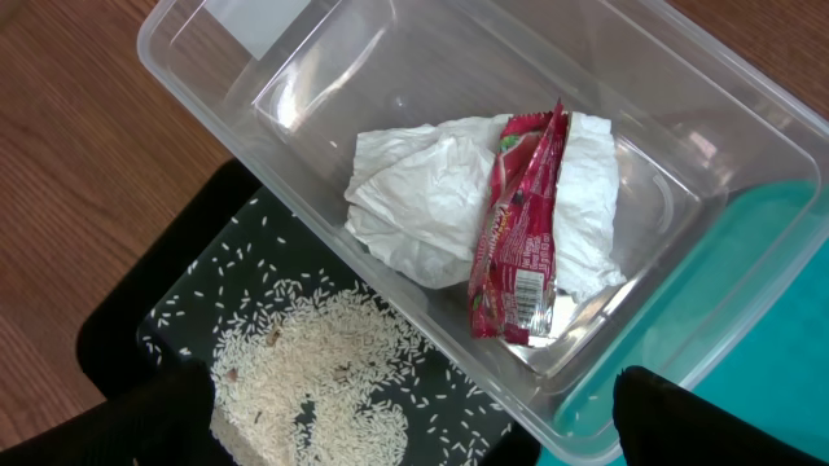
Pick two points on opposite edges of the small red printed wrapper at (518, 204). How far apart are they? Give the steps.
Physical span: about 12.9 cm
Edges: (507, 341), (526, 115)
Apparent span = sqrt((526 - 507)^2 + (341 - 115)^2) = 227 px
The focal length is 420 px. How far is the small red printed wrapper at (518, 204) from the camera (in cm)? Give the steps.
Distance from the camera = focal length * physical span / apparent span = 420 * 12.9 / 227 = 23.9 cm
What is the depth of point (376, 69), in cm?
31.0
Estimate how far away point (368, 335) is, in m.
0.30
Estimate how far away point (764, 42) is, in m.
0.28
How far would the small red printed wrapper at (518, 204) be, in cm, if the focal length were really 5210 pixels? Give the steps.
Distance from the camera = focal length * physical span / apparent span = 5210 * 12.9 / 227 = 296.1 cm
